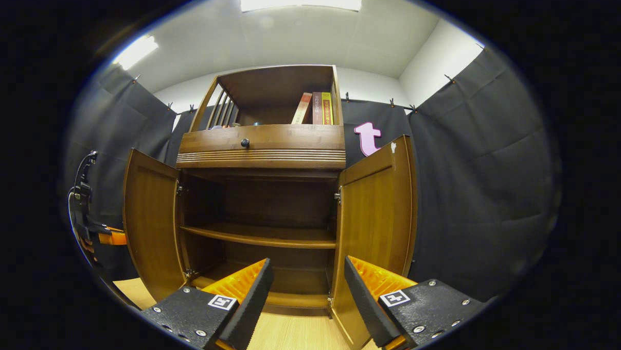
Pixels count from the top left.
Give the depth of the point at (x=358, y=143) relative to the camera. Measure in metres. About 1.045 metres
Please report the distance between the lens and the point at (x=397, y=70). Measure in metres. About 1.946 metres
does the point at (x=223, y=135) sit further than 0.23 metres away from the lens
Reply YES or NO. YES
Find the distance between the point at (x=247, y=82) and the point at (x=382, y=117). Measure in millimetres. About 990 millimetres
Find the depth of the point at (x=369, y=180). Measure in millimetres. About 284 millimetres
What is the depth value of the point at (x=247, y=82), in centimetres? About 73.4 centimetres
